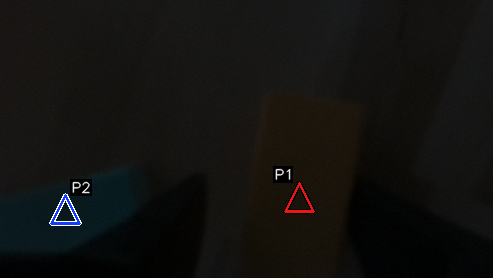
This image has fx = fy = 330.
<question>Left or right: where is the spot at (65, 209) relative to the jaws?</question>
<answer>left</answer>
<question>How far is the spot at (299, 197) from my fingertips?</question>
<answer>around 17 mm</answer>
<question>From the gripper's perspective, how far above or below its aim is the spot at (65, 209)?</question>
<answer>8 mm down</answer>
